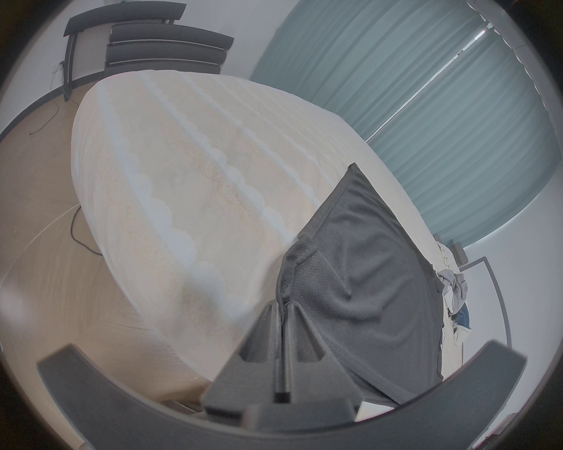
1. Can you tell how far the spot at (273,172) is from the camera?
The spot at (273,172) sits about 176 millimeters away.
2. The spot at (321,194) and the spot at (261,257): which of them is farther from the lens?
The spot at (321,194), I'd say.
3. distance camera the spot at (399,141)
It's 1106 millimeters away.
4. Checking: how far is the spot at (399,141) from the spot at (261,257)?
~1719 millimeters
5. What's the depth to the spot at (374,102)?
About 1041 millimeters.
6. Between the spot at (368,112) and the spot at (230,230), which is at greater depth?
My answer is the spot at (368,112).
